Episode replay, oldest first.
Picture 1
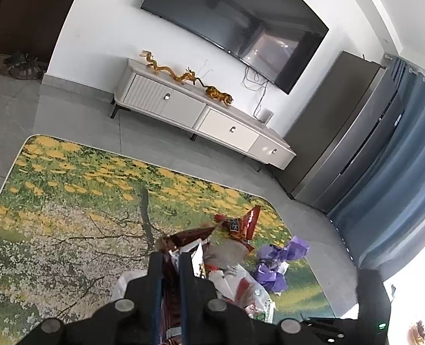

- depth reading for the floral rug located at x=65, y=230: 22.9 cm
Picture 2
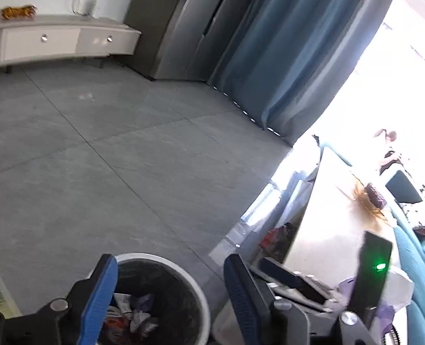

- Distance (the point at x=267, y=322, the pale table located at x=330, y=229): 63.3 cm
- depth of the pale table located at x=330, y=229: 60.5 cm
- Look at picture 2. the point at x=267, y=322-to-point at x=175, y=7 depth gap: 147.6 cm
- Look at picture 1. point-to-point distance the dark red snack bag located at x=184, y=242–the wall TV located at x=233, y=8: 196.6 cm
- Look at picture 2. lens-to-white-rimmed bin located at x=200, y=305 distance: 41.7 cm
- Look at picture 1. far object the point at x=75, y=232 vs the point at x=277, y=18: The point at x=277, y=18
